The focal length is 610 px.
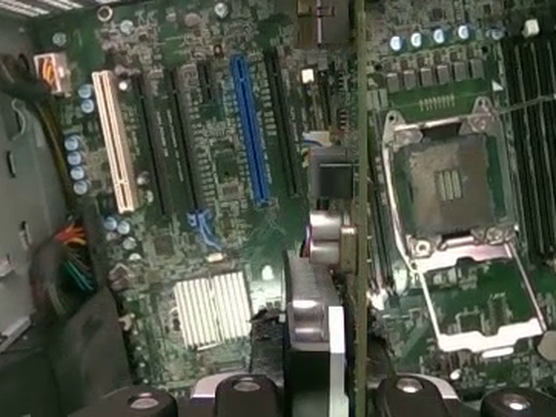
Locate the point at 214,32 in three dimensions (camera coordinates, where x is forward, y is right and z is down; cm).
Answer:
(36.1, -3.9, -10.7)

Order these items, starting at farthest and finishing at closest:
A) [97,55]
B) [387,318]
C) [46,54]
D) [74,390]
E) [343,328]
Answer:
[387,318] > [97,55] > [46,54] > [74,390] > [343,328]

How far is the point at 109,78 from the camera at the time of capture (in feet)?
1.16

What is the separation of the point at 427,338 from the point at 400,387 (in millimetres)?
296

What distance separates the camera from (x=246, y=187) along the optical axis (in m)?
0.38

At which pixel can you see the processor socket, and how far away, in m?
[450, 184], 0.374 m

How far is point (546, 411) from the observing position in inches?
3.90

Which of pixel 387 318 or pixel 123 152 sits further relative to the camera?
pixel 387 318

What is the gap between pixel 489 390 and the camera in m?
0.40

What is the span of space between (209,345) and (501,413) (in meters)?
0.31

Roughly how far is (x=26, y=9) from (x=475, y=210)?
0.29m

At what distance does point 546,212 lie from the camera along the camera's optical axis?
37.6 centimetres

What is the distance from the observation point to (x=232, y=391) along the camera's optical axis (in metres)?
0.11

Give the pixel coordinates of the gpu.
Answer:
(327, 178)

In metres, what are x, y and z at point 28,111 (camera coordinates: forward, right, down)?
(0.341, -0.142, -0.056)

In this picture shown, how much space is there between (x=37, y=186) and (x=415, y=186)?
0.736 ft

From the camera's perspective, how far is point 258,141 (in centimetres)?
36.6

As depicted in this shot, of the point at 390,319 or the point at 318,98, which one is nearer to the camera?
the point at 318,98

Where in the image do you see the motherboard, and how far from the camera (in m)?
[198, 132], 0.372 m

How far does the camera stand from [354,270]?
0.13 meters
